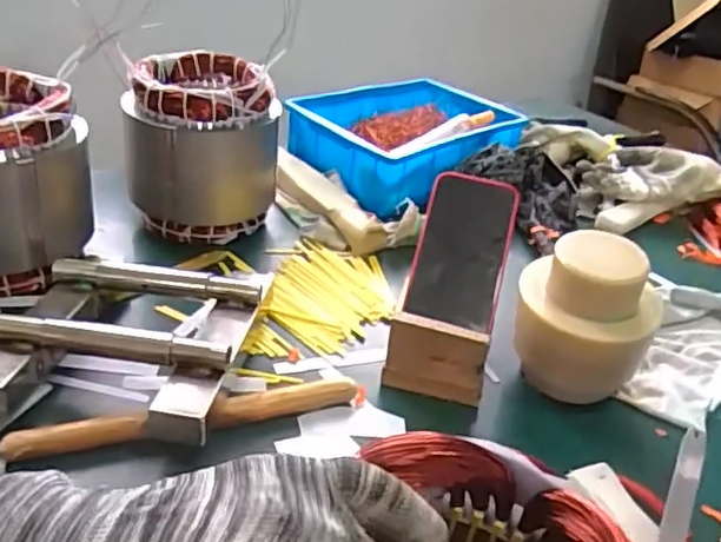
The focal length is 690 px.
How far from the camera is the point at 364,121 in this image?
3.035ft

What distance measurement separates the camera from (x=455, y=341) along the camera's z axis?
21.25 inches

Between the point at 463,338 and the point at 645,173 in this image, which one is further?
the point at 645,173

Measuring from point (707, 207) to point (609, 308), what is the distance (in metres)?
0.49

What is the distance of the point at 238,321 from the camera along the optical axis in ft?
1.86

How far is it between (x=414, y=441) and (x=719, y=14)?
5.730 ft

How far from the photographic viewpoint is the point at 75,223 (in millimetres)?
613

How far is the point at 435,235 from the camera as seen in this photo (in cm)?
123.5

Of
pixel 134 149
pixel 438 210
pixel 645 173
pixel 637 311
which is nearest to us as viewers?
pixel 637 311

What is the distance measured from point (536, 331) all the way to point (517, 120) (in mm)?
463

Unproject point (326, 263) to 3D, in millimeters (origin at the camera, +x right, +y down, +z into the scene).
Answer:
(-35, -8, 722)

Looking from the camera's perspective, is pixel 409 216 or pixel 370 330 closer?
pixel 370 330

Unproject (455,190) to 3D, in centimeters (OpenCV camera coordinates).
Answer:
(16.2, -13.8, 118.1)

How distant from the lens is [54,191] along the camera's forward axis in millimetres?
594

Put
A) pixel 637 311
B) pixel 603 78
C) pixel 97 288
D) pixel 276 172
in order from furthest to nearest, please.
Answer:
pixel 603 78, pixel 276 172, pixel 97 288, pixel 637 311

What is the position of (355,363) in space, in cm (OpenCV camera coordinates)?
(-0.5, 7.9, 59.2)

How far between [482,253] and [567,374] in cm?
68.7

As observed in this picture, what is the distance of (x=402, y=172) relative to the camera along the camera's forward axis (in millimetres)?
793

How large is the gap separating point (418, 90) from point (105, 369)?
2.128 ft

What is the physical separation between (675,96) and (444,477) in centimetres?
169.6

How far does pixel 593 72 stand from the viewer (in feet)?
6.40

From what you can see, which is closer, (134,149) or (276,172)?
(134,149)

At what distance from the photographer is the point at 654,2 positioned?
180.4cm
